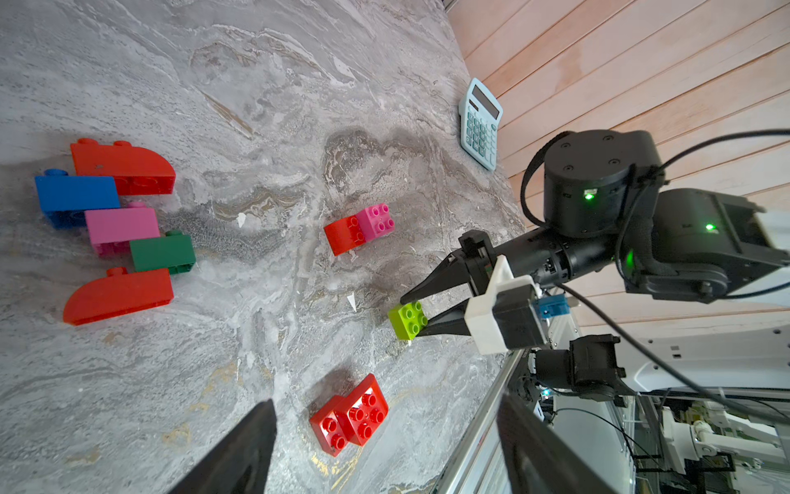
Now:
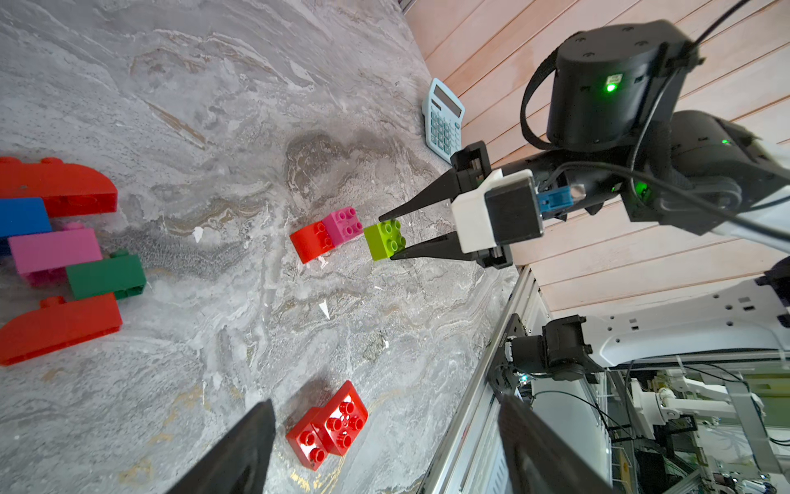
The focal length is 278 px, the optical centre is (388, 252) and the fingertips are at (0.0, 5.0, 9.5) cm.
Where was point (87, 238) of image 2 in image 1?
[148, 216]
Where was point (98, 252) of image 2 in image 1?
[157, 230]
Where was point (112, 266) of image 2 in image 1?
[167, 244]
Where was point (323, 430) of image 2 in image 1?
[345, 418]
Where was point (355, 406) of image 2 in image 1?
[376, 399]
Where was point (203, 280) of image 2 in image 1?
[243, 264]
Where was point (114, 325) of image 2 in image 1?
[165, 298]
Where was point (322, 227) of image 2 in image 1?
[355, 221]
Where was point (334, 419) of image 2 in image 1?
[356, 409]
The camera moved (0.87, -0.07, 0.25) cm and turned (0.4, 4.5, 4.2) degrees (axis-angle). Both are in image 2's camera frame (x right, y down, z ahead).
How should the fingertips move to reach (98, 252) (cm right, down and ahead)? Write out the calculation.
Match in image 1: (157, 230)
Lens distortion: small
With the camera's turn undone = (157, 230) rotated by (-0.4, -4.5, -4.2) degrees = (116, 249)
Parallax in x = 116 − 98 = 18 px
Pixels from centre = 116 − 388 = -272 px
Depth = (focal length × move right − pixels from centre × move ahead) / parallax = (278 × 0.87 − (-272) × 0.25) / 18 = (241.86 − (-68)) / 18 = 309.86 / 18 = 17.2 cm
Right of the camera = (x − centre x) × depth / focal length = (98 − 388) × 17.2 / 278 = -17.9 cm
Down from the camera = (y − centre y) × depth / focal length = (252 − 252) × 17.2 / 278 = 0.0 cm
Offset = (right, down, depth) − fingertips = (-17.9, 0.0, 17.2) − (0.0, 5.0, 9.5) = (-17.9, -5.0, 7.7) cm
Between the fingers? no
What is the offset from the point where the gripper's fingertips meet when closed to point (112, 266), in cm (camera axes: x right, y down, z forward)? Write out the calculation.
Match in image 1: (167, 244)
Lens distortion: small, but non-square pixels can throw off triangulation
Depth by eye ≈ 16.6 cm
Right of the camera = (x − centre x) × depth / focal length = (112 − 388) × 16.6 / 278 = -16.5 cm
Down from the camera = (y − centre y) × depth / focal length = (266 − 252) × 16.6 / 278 = 0.8 cm
Offset = (right, down, depth) − fingertips = (-16.5, 0.8, 16.6) − (0.0, 5.0, 9.5) = (-16.5, -4.2, 7.1) cm
Between the fingers? no
